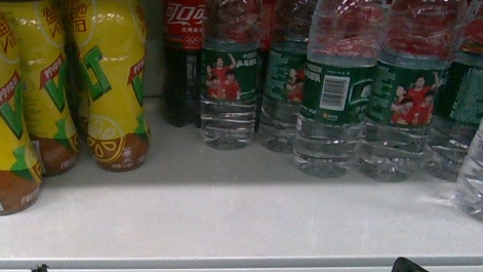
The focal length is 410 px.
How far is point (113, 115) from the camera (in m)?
0.402
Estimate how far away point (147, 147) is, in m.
0.441
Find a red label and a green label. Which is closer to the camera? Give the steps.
Red label: at (183, 10), depth ≈ 46.3 cm
Green label: at (337, 90), depth ≈ 37.7 cm
Compare the depths: 37.7 < 46.3
Closer: green label
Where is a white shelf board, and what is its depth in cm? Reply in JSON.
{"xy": [203, 224], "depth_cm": 35.9}
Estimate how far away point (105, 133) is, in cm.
41.1
